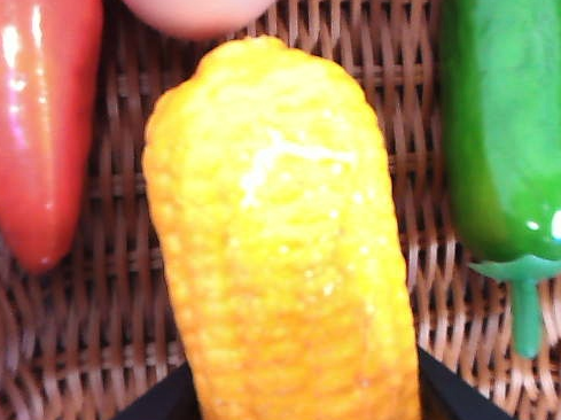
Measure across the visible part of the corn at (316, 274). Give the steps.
Actual span ~ 3.9 cm
Edges: (171, 299), (402, 261)
Span in pixels = sqrt((402 - 171)**2 + (299 - 261)**2) = 234 px
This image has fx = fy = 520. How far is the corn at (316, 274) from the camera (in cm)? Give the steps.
Depth = focal length * actual span / span in pixels = 520 * 3.9 / 234 = 8.7 cm
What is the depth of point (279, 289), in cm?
7.9
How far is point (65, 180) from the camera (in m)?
0.11
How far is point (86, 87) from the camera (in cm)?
11.2
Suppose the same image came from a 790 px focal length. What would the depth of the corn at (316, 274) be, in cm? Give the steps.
Depth = focal length * actual span / span in pixels = 790 * 3.9 / 234 = 13.2 cm
